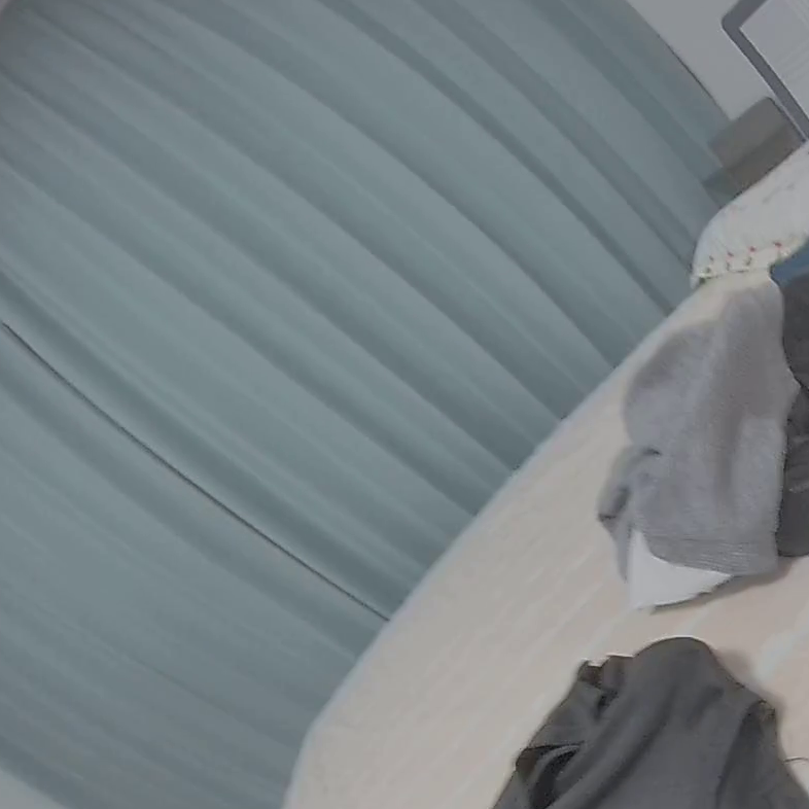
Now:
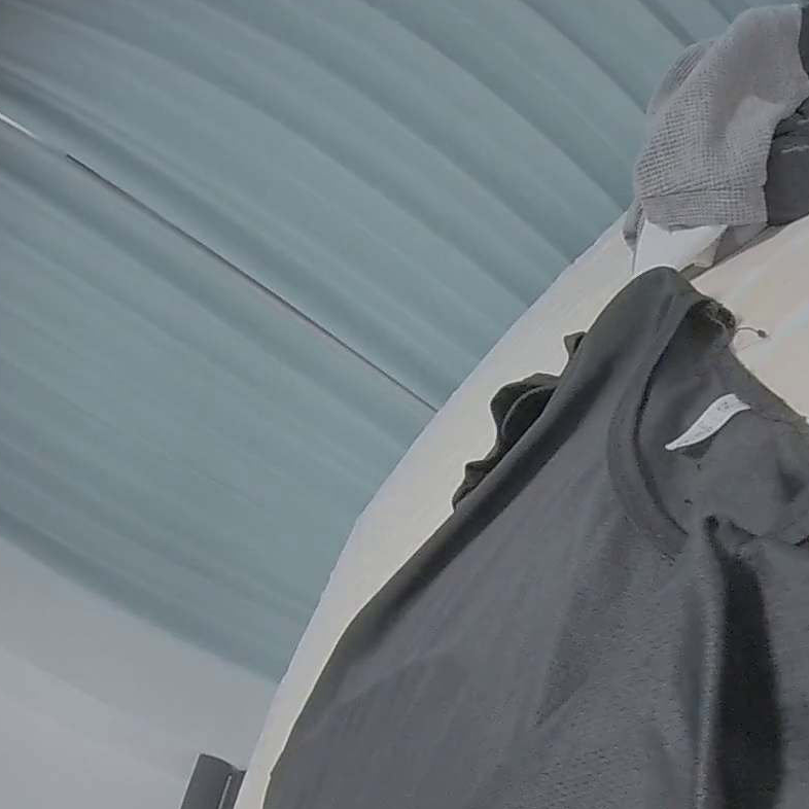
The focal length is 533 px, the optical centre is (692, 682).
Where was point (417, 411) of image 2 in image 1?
[362, 616]
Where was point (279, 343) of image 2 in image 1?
[219, 547]
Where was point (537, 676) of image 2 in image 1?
out of view
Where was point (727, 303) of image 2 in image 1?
[762, 683]
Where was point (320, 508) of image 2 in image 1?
[266, 713]
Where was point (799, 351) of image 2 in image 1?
out of view
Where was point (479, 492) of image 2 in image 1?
out of view
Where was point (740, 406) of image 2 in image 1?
out of view
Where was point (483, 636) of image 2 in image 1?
out of view
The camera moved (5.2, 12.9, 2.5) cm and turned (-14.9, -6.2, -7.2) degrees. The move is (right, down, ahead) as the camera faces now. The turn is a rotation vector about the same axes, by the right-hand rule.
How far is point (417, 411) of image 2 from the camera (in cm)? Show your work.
In image 1: (362, 616)
Lens distortion: too large to triangulate
Depth ≈ 139.4 cm
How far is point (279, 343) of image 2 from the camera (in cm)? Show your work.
In image 1: (219, 547)
Lens distortion: too large to triangulate
Depth ≈ 113.0 cm
